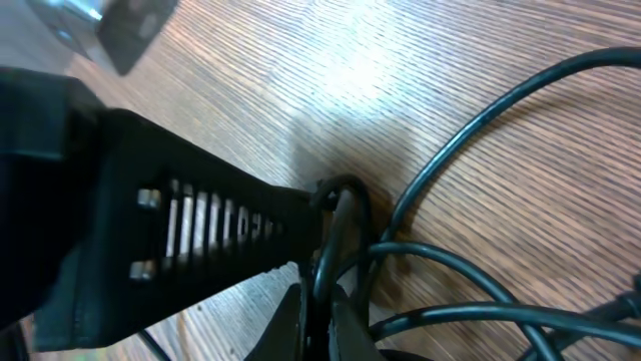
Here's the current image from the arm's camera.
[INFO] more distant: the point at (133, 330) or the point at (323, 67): The point at (323, 67)
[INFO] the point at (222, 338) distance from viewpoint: 0.199 meters
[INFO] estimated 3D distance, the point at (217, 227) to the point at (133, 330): 0.036 meters
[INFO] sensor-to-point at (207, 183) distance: 0.103 meters
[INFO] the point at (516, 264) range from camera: 0.127 meters
